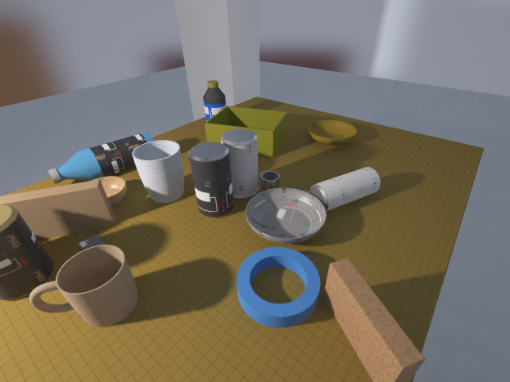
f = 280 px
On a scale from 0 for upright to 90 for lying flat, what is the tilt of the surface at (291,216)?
About 90°.
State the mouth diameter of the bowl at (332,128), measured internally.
About 125 millimeters.
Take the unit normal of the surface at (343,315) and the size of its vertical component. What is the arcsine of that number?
About 0°.
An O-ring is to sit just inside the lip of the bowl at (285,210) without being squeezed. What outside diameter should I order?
About 131 millimeters.
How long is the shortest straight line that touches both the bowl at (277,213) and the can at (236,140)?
About 34 millimeters.
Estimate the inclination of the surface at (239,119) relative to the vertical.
About 0°.
